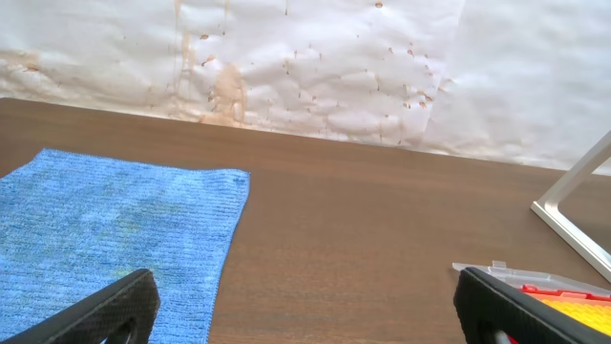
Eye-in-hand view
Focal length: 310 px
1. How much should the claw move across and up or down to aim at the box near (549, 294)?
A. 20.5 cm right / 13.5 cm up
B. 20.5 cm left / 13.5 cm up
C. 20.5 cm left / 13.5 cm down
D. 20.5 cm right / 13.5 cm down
D
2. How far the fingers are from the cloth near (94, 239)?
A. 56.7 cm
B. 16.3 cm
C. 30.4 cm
C
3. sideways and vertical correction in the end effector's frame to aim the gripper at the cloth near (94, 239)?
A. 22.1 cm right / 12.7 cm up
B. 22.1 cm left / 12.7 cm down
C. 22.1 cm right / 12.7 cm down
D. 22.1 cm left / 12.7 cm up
B
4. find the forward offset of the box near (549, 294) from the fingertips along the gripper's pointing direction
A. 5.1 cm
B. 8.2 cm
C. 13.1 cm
C
